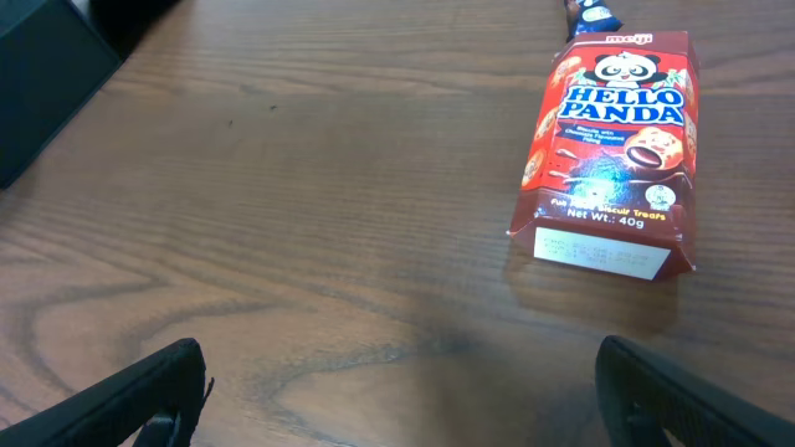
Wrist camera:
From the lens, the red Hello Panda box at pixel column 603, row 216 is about 17.2 cm away.
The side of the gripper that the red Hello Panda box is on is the right.
